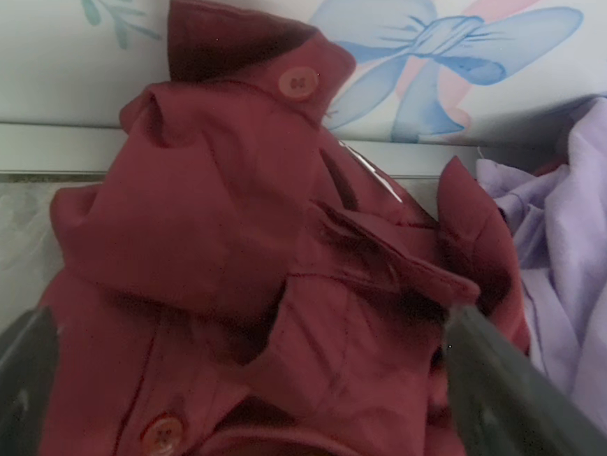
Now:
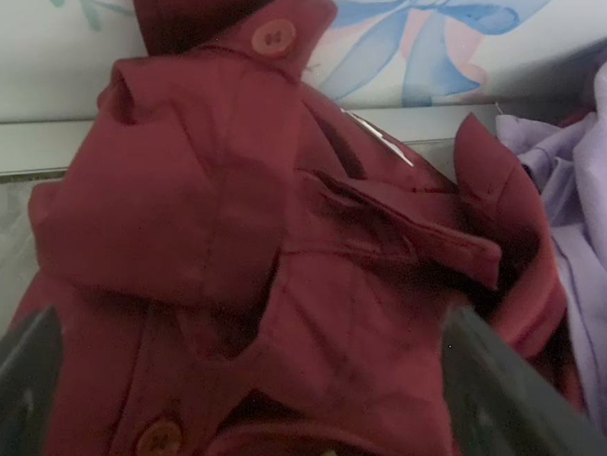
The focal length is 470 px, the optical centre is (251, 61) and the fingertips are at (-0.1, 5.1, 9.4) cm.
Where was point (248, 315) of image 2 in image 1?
[255, 327]
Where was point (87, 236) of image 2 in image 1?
[114, 243]
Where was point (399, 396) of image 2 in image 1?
[381, 411]
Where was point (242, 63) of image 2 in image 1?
[268, 103]
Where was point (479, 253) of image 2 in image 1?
[460, 290]
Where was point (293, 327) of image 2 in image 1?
[296, 341]
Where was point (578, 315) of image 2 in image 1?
[538, 352]
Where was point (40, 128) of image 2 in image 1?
[54, 131]
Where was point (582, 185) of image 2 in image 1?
[550, 233]
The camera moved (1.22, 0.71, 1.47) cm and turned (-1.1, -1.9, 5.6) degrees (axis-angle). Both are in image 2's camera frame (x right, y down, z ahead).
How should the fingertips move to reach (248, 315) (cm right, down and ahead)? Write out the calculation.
Same point in image 1: (255, 327)
Lens distortion: small
Without the rotation = (255, 327) rotated by (1.1, 1.9, -5.6) degrees = (296, 313)
Parallax in x = 296 - 248 = 48 px
Pixels from centre = 296 - 251 = 45 px
Depth = (focal length * move right - pixels from centre * move ahead) / parallax = (470 * 1.22 - 45 * 1.47) / 48 = (573.4 - 66.15) / 48 = 507.25 / 48 = 10.6 cm
Right of the camera: about -0.1 cm
Down from the camera: about 5.3 cm
From the fingertips = (right, down, depth) - fingertips = (-0.1, 5.3, 10.6) - (-0.1, 5.1, 9.4) = (0.0, 0.2, 1.2) cm
Is that point where the fingertips would close? maybe
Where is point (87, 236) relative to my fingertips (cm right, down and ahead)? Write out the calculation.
Same point in image 1: (114, 243)
Lens distortion: small
Without the rotation = (114, 243) rotated by (1.1, 1.9, -5.6) degrees = (149, 243)
Parallax in x = 149 - 87 = 62 px
Pixels from centre = 149 - 251 = -102 px
Depth = (focal length * move right - pixels from centre * move ahead) / parallax = (470 * 1.22 - (-102) * 1.47) / 62 = (573.4 - (-149.94)) / 62 = 723.34 / 62 = 11.7 cm
Right of the camera: about -4.1 cm
Down from the camera: about 4.1 cm
From the fingertips = (right, down, depth) - fingertips = (-4.1, 4.1, 11.7) - (-0.1, 5.1, 9.4) = (-4.0, -1.0, 2.3) cm
Is that point where the fingertips would close? no
